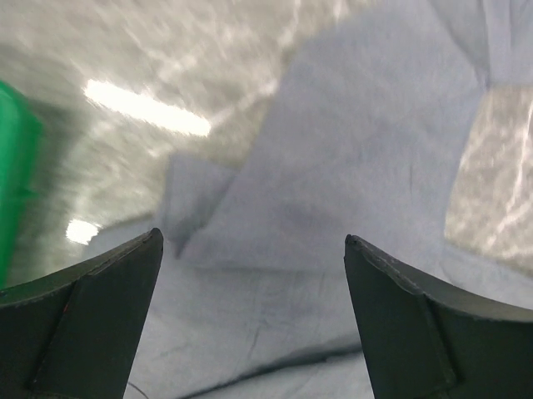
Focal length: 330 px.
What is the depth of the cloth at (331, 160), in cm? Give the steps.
True size: about 26.9 cm
Edges: (331, 29), (331, 356)
Size in pixels = 356 - 29 = 327 px
Depth = focal length * true size / size in pixels = 330 * 26.9 / 327 = 27.1 cm
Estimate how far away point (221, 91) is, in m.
0.233
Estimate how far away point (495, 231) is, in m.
0.302
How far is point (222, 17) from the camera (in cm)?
22.6
